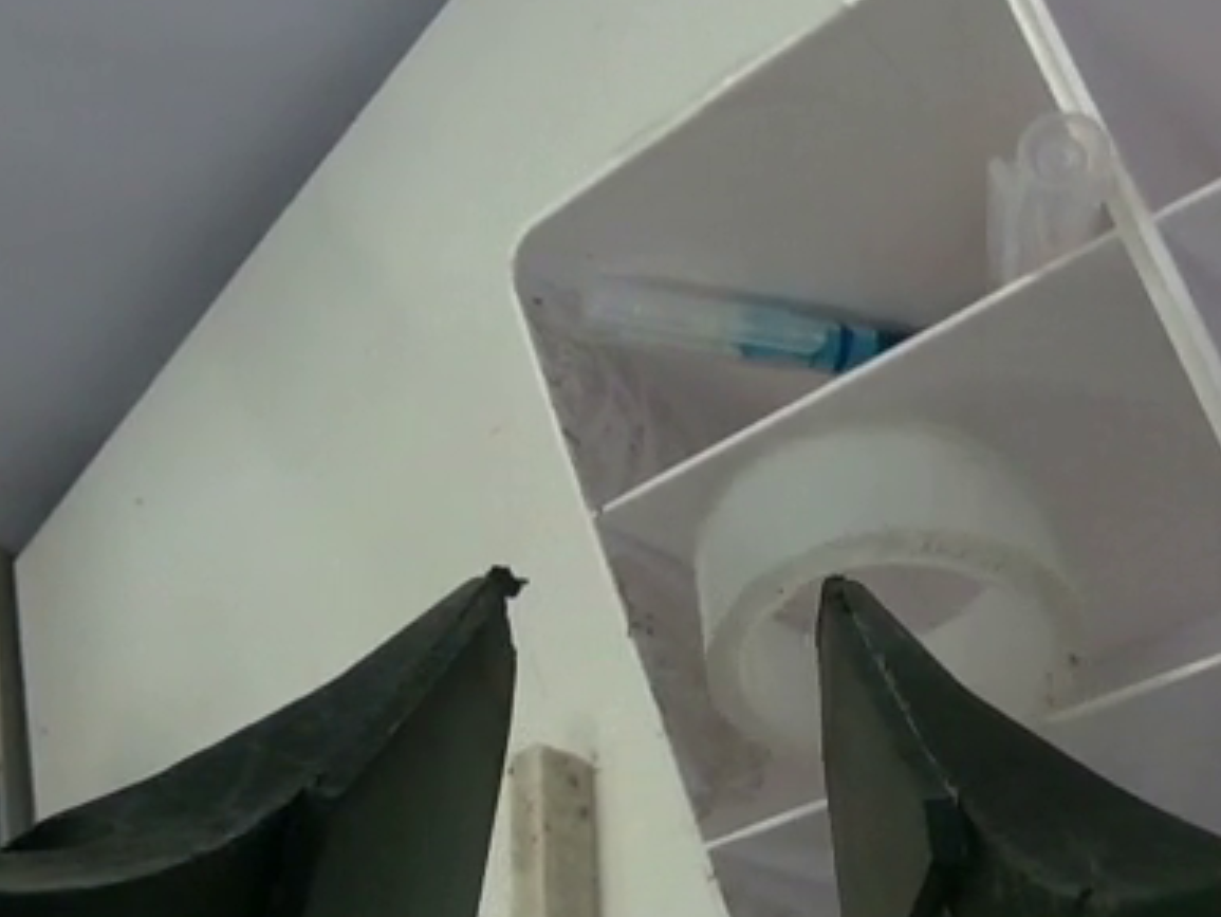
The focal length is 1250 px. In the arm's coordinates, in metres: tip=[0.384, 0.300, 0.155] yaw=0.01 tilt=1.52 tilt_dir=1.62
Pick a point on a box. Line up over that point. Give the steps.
Box: pixel (1190, 303)
Going straight down, the gripper lands at: (1119, 893)
Gap right in the picture ≈ 0.063 m
Gap up in the picture ≈ 0.032 m
Picture right, in the arm's axes = (cos(yaw), sin(yaw)) = (cos(0.01), sin(0.01)) = (1.000, 0.010)
Picture up, in the arm's axes = (-sin(yaw), cos(yaw)) = (-0.010, 1.000)
Move = gap right * picture right + gap up * picture up = 0.063 * (1.000, 0.010) + 0.032 * (-0.010, 1.000) = (0.063, 0.033) m
New position = tip + move = (0.384, 0.300) + (0.063, 0.033) = (0.447, 0.333) m
Distance to move = sqrt(0.063^2 + 0.033^2) = 0.071 m
Lined up to begin with (within 0.02 m)? 0.071 >= 0.02, so no
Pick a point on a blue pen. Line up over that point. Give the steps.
Blue pen: pixel (731, 325)
Going straight down, the gripper lands at: (1119, 893)
Gap right in the picture ≈ -0.014 m
Gap up in the picture ≈ 0.078 m
Picture right, in the arm's axes = (cos(yaw), sin(yaw)) = (cos(0.01), sin(0.01)) = (1.000, 0.010)
Picture up, in the arm's axes = (-sin(yaw), cos(yaw)) = (-0.010, 1.000)
Move = gap right * picture right + gap up * picture up = -0.014 * (1.000, 0.010) + 0.078 * (-0.010, 1.000) = (-0.015, 0.078) m
New position = tip + move = (0.384, 0.300) + (-0.015, 0.078) = (0.369, 0.378) m
Distance to move = sqrt((-0.015)^2 + 0.078^2) = 0.079 m
Lined up to begin with (within 0.02 m)? 0.079 >= 0.02, so no
